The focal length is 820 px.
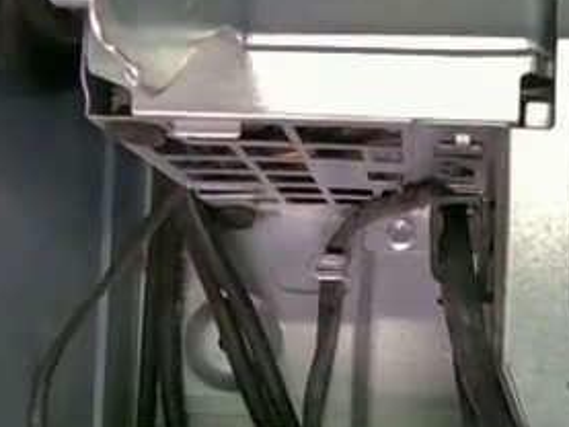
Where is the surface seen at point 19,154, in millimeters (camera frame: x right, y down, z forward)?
(-53, -11, 178)

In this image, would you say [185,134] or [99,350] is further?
[99,350]

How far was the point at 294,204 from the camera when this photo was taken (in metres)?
0.227

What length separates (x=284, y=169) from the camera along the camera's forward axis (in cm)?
18.8

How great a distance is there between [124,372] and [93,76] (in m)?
0.105

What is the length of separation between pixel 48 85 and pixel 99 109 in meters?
0.038

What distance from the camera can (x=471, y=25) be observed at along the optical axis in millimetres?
140

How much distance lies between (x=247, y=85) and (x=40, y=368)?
82 mm

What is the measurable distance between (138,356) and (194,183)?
61mm

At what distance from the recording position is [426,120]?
0.461 ft

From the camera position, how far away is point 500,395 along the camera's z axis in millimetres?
139

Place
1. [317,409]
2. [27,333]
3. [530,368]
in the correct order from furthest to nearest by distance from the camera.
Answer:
[317,409] → [27,333] → [530,368]

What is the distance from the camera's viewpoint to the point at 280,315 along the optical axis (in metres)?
0.236

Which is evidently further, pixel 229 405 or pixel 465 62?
pixel 229 405

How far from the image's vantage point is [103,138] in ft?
0.731

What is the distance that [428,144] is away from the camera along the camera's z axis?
153mm

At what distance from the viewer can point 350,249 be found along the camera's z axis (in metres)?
0.231

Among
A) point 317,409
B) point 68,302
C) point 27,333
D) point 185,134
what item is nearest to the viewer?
point 185,134

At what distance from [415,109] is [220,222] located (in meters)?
0.111

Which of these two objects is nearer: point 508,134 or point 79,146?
point 508,134

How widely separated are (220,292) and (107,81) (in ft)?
0.295

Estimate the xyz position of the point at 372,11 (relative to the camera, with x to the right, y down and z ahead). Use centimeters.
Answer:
(1.5, -3.4, 14.3)

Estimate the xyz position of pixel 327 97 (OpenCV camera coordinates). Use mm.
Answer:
(8, -19, 143)
